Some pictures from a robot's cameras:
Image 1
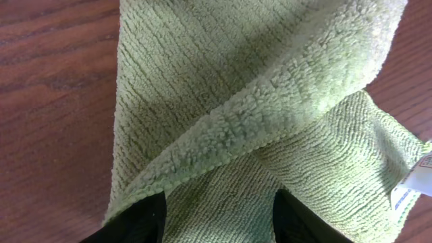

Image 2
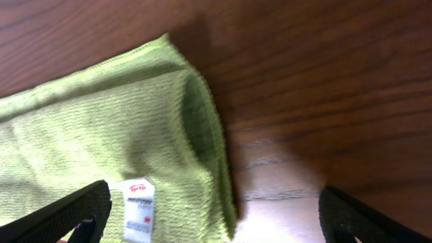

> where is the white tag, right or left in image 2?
Left.
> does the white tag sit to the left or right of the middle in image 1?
Right.
